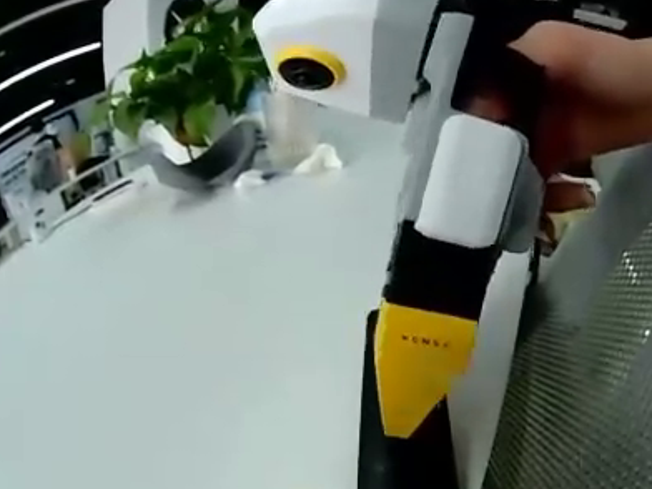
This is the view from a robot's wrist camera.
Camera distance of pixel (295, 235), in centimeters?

32.8 centimeters.

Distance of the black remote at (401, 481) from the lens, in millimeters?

92 millimeters.

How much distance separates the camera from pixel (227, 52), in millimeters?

487 millimeters.

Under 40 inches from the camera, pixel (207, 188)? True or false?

True.

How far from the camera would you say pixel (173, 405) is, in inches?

6.7 inches.

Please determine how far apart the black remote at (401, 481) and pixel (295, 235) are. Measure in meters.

0.256 meters.

